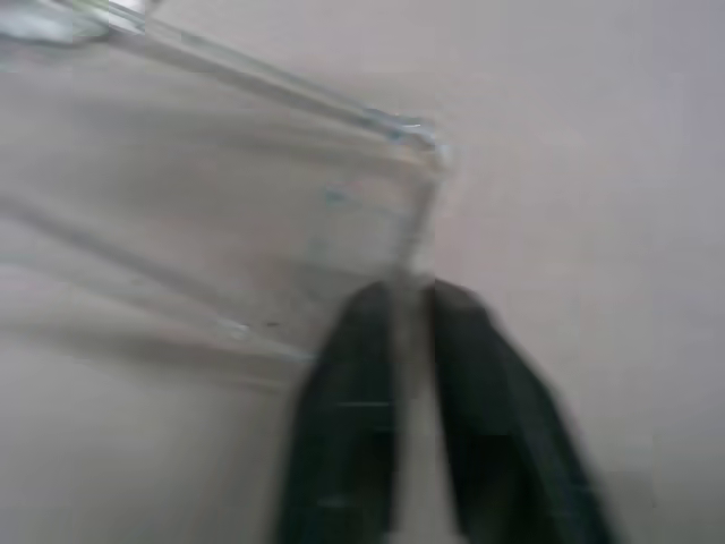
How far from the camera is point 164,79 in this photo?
13.1 cm

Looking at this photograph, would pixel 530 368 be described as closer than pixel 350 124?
Yes

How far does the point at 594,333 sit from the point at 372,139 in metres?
0.07

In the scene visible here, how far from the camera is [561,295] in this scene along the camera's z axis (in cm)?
9.4

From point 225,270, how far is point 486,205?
2.52 inches

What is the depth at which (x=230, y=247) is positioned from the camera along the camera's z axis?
0.365 ft

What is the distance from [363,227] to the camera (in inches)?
4.57

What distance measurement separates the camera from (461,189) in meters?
0.11

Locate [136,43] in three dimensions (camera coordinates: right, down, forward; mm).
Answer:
(-69, -71, 135)

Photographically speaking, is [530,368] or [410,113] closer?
[530,368]

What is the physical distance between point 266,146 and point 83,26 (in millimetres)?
75

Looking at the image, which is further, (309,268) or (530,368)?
(309,268)

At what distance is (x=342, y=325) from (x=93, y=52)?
4.81 inches

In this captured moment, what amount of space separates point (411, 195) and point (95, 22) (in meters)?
0.11

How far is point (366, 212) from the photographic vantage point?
0.385ft

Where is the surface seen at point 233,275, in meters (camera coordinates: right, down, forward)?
(-0.031, 0.001, 0.108)

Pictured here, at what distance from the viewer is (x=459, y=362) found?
7.8 centimetres

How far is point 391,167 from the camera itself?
0.12m

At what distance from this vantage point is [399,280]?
10.9cm

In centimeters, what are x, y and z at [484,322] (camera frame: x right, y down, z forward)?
(2.4, 1.0, 8.9)

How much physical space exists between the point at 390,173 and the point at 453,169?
0.02 meters
